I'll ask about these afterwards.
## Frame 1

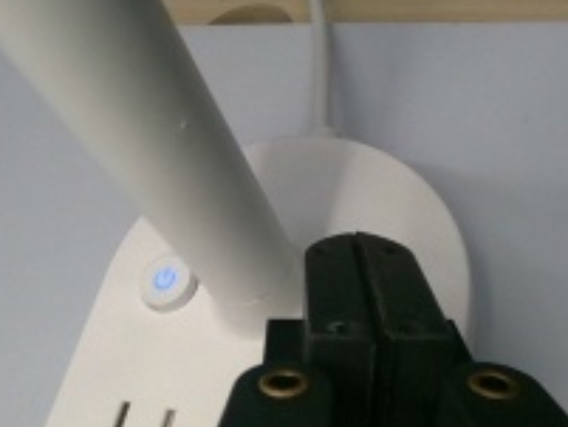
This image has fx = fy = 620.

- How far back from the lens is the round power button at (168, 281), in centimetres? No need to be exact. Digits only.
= 16
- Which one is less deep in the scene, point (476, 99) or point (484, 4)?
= point (476, 99)
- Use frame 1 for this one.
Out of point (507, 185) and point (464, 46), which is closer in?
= point (507, 185)
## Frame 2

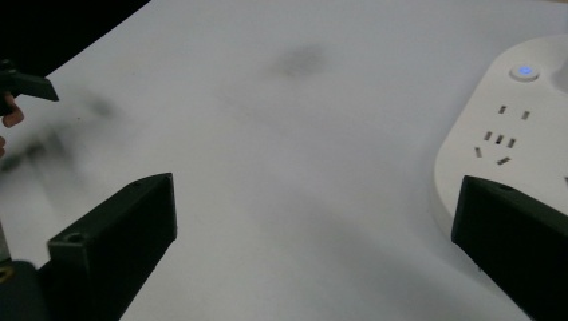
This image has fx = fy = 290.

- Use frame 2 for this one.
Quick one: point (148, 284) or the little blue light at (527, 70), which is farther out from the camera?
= point (148, 284)
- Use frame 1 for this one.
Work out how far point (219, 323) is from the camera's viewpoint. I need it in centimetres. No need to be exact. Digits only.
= 15
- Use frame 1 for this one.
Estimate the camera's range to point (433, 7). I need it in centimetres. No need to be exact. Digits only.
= 25
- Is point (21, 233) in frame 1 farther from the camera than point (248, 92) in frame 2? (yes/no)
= no
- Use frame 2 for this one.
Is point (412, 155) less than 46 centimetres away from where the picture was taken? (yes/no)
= yes
